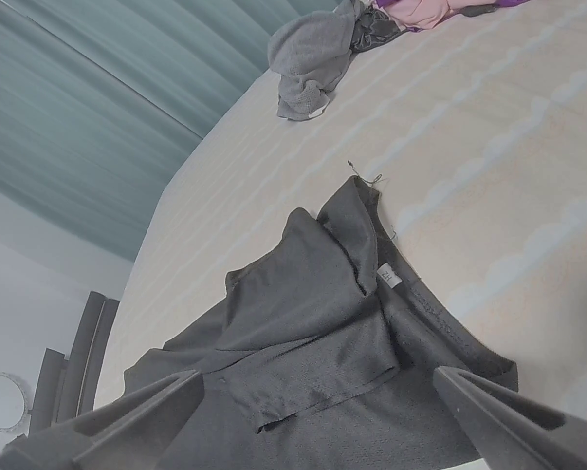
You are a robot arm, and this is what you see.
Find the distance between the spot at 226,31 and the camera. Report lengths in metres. About 1.190m.
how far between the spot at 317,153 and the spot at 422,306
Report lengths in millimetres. About 242mm.
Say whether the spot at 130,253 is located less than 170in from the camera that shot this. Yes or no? Yes.
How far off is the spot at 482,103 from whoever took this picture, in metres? About 0.171m.
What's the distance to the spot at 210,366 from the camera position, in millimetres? About 242mm.
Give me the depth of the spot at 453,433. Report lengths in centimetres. About 8.4cm.
